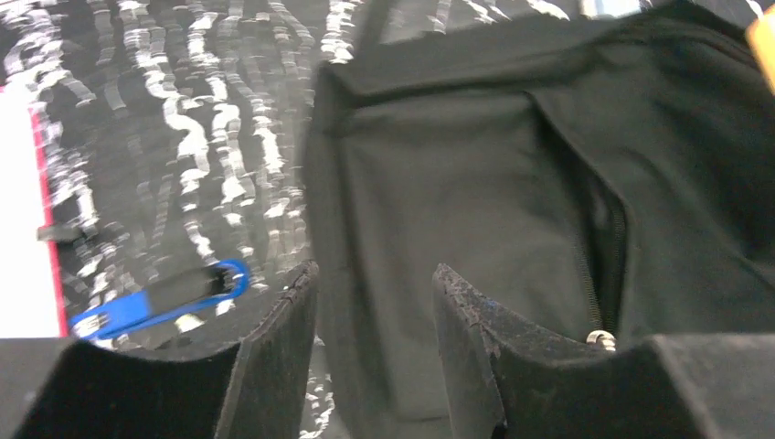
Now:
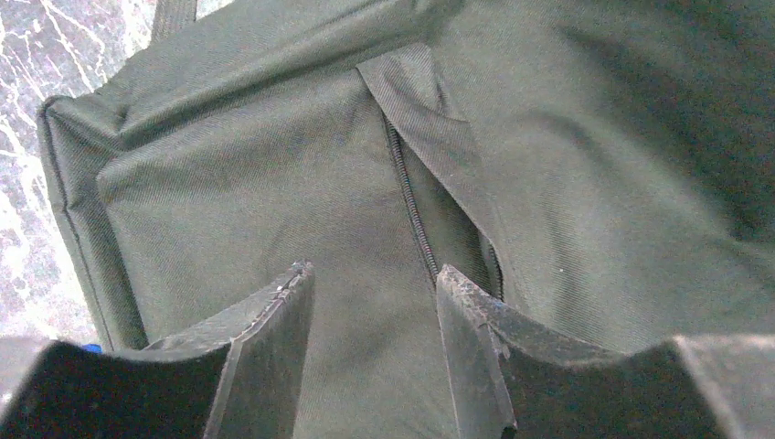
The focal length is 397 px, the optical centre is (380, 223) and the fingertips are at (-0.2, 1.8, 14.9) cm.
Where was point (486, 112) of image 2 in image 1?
[596, 141]
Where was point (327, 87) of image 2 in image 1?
[503, 99]
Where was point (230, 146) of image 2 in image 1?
[435, 120]
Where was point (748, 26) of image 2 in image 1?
out of view
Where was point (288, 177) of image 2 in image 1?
[464, 151]
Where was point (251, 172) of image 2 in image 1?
[442, 141]
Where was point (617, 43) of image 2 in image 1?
[691, 115]
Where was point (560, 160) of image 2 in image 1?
[640, 181]
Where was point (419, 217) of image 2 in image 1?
[546, 196]
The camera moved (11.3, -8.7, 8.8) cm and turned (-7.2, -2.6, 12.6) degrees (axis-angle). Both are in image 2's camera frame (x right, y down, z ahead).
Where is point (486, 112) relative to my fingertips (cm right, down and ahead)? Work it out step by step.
Match in image 1: (596, 141)
Lens distortion: small
With the camera's turn undone = (596, 141) rotated by (7.2, 2.6, -12.6) degrees = (599, 34)
Parallax in x = 599 - 486 = 113 px
Pixels from centre = 599 - 380 = 219 px
Depth = (focal length * move right - pixels from centre * move ahead) / parallax = (397 * 11.3 - 219 * 8.8) / 113 = (4486.1 - 1927.2) / 113 = 2558.9 / 113 = 22.6 cm
Right of the camera = (x - centre x) * depth / focal length = (486 - 380) * 22.6 / 397 = 6.0 cm
Down from the camera = (y - centre y) * depth / focal length = (112 - 223) * 22.6 / 397 = -6.3 cm
From the fingertips = (right, down, depth) - fingertips = (6.0, -6.3, 22.6) - (-0.2, 1.8, 14.9) = (6.2, -8.1, 7.7) cm
Between the fingers? no
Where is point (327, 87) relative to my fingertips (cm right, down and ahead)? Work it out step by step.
Match in image 1: (503, 99)
Lens distortion: small
With the camera's turn undone = (503, 99) rotated by (7.2, 2.6, -12.6) degrees = (492, 12)
Parallax in x = 492 - 327 = 165 px
Pixels from centre = 492 - 380 = 112 px
Depth = (focal length * move right - pixels from centre * move ahead) / parallax = (397 * 11.3 - 112 * 8.8) / 165 = (4486.1 - 985.6) / 165 = 3500.5 / 165 = 21.2 cm
Right of the camera = (x - centre x) * depth / focal length = (327 - 380) * 21.2 / 397 = -2.8 cm
Down from the camera = (y - centre y) * depth / focal length = (87 - 223) * 21.2 / 397 = -7.3 cm
From the fingertips = (right, down, depth) - fingertips = (-2.8, -7.3, 21.2) - (-0.2, 1.8, 14.9) = (-2.6, -9.1, 6.3) cm
Between the fingers? no
